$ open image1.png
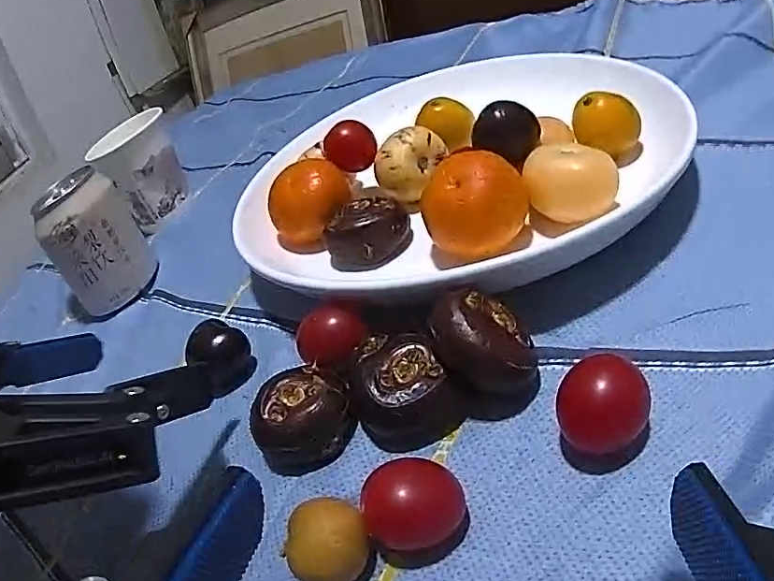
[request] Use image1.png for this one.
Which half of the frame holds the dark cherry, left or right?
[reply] left
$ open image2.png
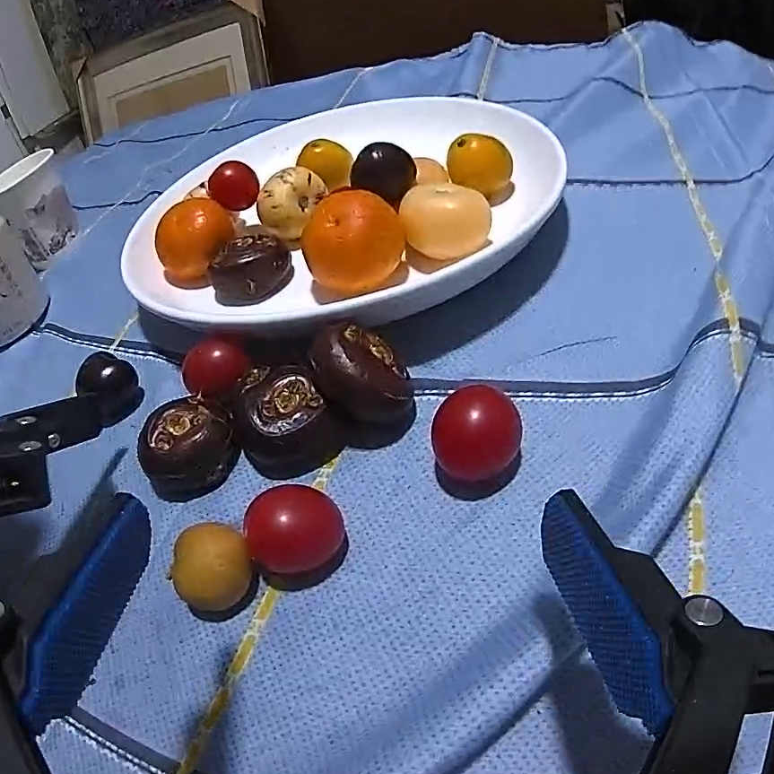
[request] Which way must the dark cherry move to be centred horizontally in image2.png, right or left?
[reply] right
